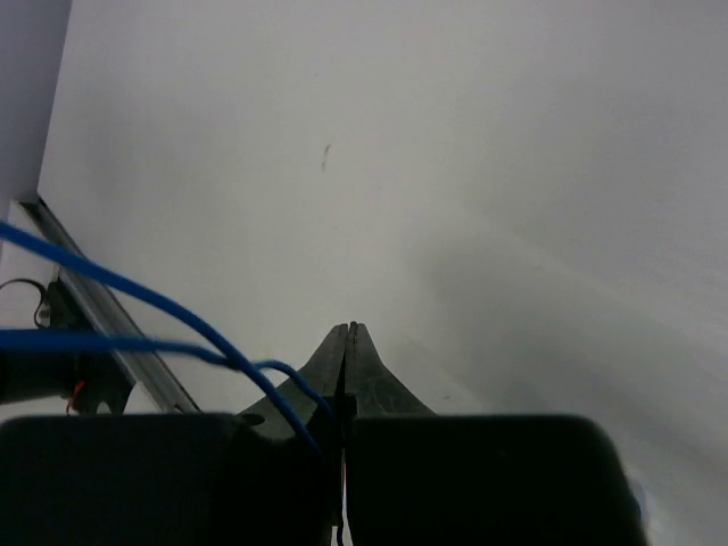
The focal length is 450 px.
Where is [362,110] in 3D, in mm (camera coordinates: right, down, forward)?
(-2, -78, 212)

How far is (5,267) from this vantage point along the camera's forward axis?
1.914ft

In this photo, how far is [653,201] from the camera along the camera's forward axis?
0.451 feet

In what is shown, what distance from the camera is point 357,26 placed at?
21.4cm

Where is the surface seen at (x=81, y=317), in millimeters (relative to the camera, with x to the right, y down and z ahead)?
(-263, 38, 411)

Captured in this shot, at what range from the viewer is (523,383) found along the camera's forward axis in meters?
0.16

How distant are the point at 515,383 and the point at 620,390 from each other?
0.03 meters

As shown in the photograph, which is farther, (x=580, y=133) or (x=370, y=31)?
(x=370, y=31)

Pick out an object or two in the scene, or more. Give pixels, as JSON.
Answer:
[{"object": "cable", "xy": [149, 300]}]

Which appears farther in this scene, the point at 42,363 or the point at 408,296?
the point at 42,363

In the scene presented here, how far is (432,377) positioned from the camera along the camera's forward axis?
0.607 feet

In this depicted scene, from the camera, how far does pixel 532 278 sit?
6.31 inches

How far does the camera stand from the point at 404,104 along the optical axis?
19.7cm

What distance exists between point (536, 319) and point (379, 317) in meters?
0.07

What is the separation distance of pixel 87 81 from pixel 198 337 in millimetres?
309

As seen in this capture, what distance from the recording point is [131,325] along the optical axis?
0.36m

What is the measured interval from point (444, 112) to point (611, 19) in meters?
0.06

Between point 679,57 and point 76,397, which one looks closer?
point 679,57
